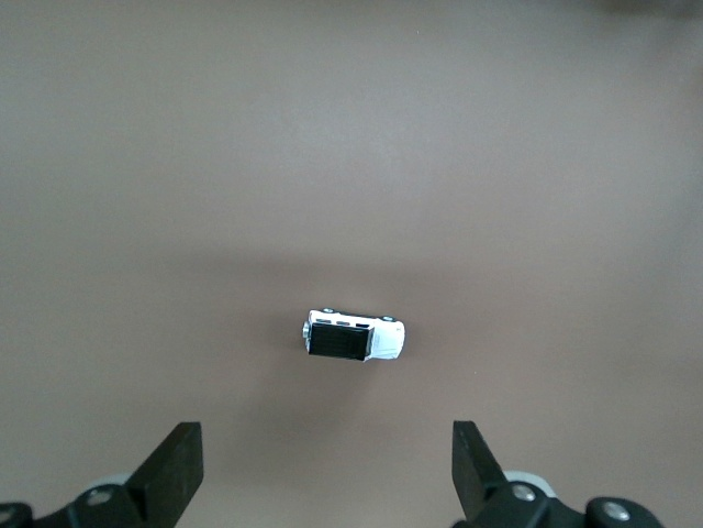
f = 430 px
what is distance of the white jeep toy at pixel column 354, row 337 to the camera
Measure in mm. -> Approximately 497 mm.
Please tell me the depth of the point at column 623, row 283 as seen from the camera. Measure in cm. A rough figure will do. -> Around 57 cm.
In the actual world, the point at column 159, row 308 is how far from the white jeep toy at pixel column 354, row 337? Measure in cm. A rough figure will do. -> About 26 cm.
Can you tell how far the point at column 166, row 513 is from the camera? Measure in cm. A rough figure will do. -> Depth: 13 cm.
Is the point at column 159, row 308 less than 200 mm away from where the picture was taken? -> no
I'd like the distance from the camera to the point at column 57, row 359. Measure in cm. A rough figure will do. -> I'd say 56 cm.
